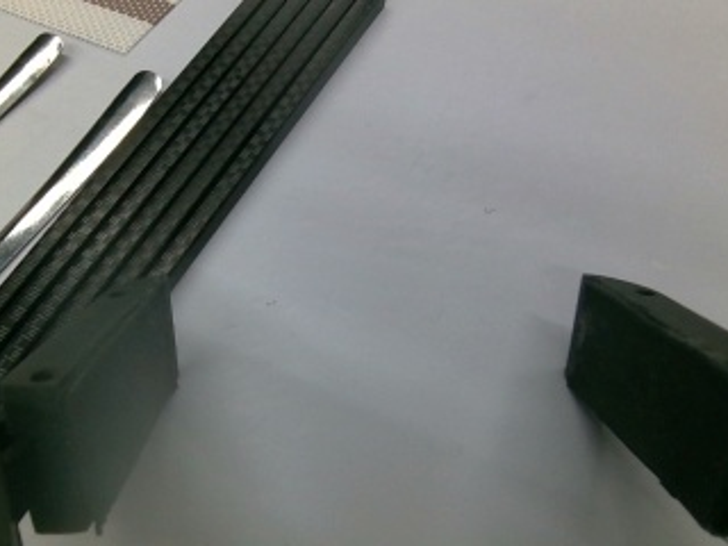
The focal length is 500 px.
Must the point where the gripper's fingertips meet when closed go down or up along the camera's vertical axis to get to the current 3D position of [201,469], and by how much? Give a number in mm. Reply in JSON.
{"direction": "down", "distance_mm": 31}

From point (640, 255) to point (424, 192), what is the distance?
0.051 meters

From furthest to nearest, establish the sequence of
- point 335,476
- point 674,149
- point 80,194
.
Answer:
point 674,149, point 80,194, point 335,476

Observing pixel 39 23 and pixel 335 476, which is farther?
pixel 39 23

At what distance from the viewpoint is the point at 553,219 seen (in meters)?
0.121

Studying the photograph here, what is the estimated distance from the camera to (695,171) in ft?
0.426

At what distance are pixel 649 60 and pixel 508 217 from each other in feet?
0.240

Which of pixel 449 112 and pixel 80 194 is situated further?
pixel 449 112

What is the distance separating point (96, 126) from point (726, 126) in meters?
0.167

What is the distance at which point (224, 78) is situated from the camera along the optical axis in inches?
5.14

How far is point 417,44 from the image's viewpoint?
147mm

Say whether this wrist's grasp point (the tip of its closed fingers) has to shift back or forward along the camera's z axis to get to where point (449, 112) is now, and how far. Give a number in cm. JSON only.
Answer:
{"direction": "forward", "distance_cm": 2.3}

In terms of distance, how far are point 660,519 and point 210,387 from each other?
8.7cm

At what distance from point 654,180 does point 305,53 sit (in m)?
0.096

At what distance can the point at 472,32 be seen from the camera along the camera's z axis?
15.1 cm

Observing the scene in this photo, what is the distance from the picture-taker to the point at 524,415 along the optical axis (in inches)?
3.92

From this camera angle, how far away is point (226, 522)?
8.7 cm

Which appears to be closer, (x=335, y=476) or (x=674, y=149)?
(x=335, y=476)

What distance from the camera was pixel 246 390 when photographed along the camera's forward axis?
98 millimetres

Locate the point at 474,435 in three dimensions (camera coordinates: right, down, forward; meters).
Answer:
(0.021, 0.031, 0.097)

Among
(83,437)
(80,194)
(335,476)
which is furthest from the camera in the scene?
(80,194)

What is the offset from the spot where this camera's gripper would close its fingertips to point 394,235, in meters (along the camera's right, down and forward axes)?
(0.007, -0.015, 0.004)

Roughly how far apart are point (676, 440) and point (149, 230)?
10.4 cm

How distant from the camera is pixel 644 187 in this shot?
0.415 ft

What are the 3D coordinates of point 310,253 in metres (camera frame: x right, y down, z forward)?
(-0.012, -0.004, 0.113)

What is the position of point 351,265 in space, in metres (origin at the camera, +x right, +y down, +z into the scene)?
(-0.003, -0.002, 0.113)

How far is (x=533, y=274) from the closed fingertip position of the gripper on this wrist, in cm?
3.8
